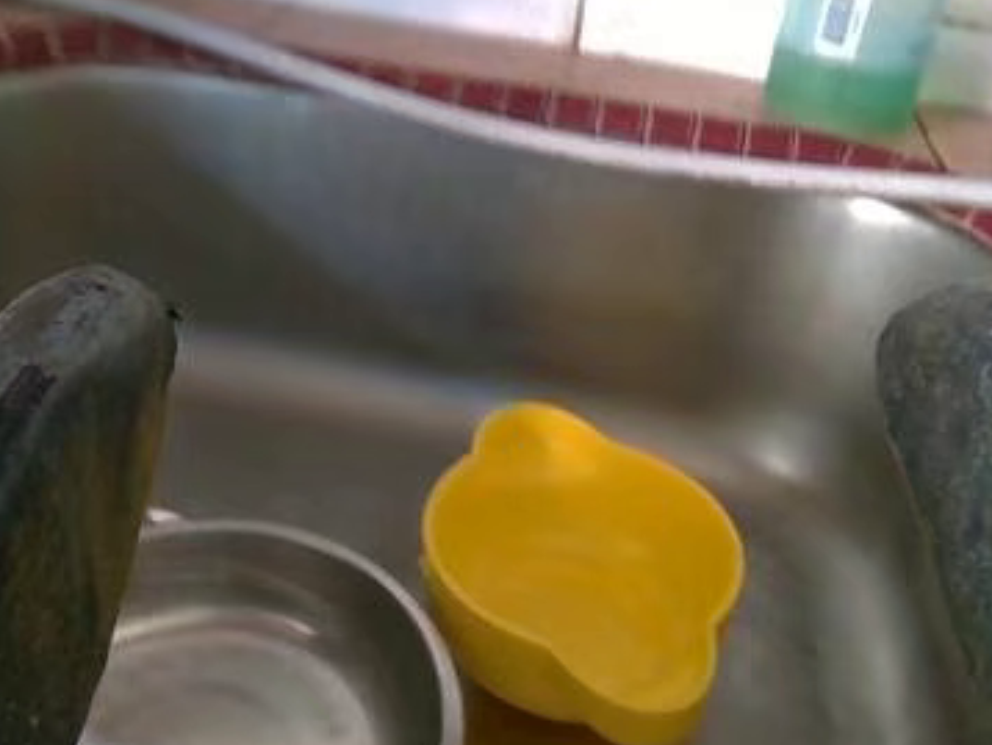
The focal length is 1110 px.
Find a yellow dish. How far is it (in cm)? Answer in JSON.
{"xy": [580, 566], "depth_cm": 40.8}
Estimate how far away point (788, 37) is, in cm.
45.5
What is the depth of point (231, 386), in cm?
49.3
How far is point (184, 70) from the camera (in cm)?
46.6
